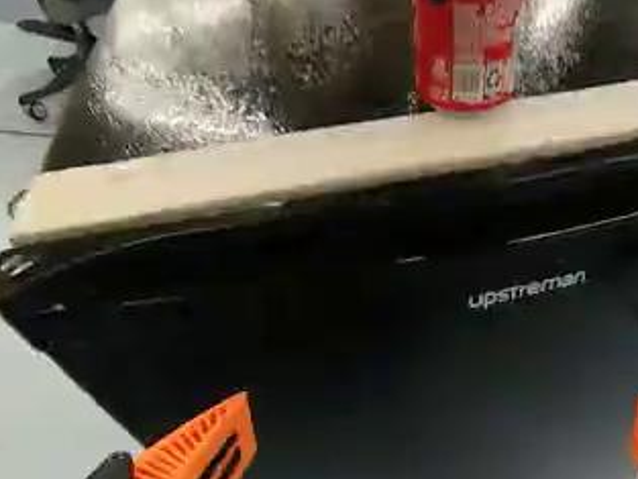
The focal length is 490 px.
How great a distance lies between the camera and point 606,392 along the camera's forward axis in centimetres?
35.3

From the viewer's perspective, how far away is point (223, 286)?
0.782 feet

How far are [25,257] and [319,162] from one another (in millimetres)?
136

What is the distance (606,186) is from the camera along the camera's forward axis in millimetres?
244

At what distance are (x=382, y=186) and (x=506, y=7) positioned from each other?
0.11 metres

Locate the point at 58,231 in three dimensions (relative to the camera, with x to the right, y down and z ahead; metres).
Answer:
(-0.114, -0.001, 0.258)

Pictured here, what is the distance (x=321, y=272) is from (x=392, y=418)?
0.15 metres

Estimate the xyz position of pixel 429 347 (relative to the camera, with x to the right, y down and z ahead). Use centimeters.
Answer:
(6.4, 6.4, 28.1)

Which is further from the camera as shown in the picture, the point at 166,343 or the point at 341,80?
the point at 341,80

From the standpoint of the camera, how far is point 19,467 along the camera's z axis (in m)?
1.06

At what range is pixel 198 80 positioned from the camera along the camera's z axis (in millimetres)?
371

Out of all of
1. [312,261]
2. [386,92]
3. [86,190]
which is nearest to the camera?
[312,261]

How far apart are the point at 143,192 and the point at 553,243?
8.14 inches

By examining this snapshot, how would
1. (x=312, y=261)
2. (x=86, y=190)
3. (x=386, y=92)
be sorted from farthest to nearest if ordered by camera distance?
(x=386, y=92)
(x=86, y=190)
(x=312, y=261)

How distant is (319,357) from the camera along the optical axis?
0.907 ft

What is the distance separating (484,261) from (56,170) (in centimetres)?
22.7

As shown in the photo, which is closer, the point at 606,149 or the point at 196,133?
the point at 606,149

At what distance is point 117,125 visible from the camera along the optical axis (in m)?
0.33

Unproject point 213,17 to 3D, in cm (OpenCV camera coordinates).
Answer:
(-8.1, -18.0, 46.5)

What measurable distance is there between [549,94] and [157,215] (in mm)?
226

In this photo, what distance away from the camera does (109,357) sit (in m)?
0.25

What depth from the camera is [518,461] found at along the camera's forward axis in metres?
0.41

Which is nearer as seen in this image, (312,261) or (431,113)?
(312,261)
